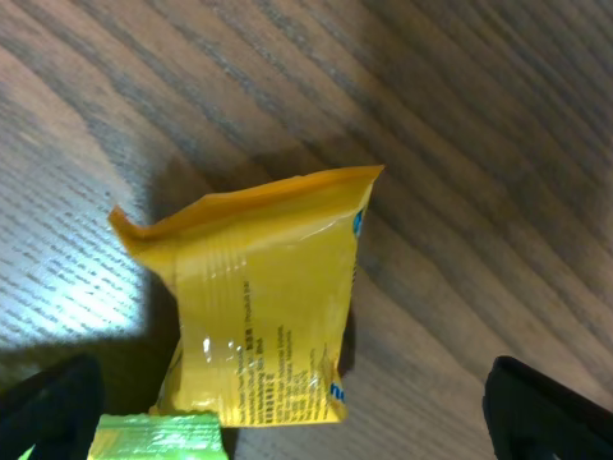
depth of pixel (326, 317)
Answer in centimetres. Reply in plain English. The distance between the lens and pixel (326, 317) is 9.7 cm.
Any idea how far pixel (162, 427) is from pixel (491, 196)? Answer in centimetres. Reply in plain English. Measured point to point, pixel (162, 427) and pixel (491, 196) are 11.5 cm apart.
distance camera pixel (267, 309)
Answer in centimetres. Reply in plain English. Measured from the camera, pixel (267, 309) is 9.0 cm away.
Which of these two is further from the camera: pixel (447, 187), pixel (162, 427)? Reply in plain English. Seen from the camera, of pixel (447, 187) and pixel (162, 427) the further one is pixel (447, 187).
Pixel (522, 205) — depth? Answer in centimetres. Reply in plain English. Looking through the camera, pixel (522, 205) is about 13.5 cm away.
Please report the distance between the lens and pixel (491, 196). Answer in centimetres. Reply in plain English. The distance between the camera and pixel (491, 196) comes out to 13.3 cm.
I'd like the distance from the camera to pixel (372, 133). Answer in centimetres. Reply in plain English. The camera depth at pixel (372, 133) is 12.4 cm.
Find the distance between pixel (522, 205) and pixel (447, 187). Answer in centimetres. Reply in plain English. The straight-line distance between pixel (522, 205) and pixel (447, 187) is 2.6 cm.
